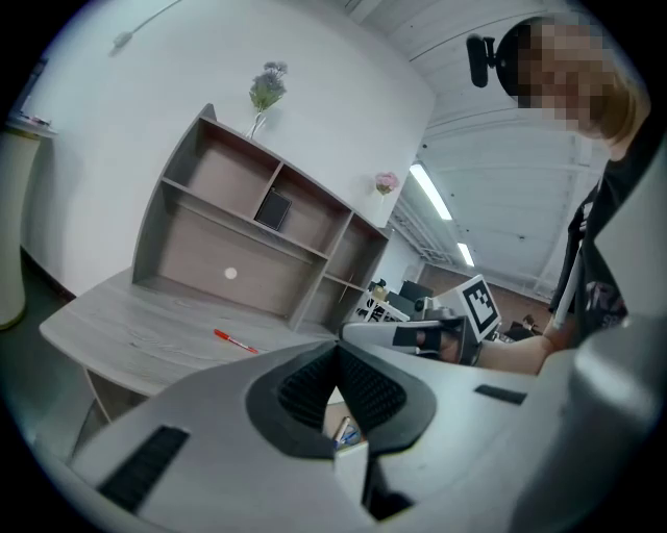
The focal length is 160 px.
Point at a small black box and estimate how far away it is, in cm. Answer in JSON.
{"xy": [273, 211], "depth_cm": 45.7}
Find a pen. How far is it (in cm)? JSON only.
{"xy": [237, 343], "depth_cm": 35.3}
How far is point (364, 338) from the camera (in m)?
0.14
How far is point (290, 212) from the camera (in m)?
0.56
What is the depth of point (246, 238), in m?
0.51
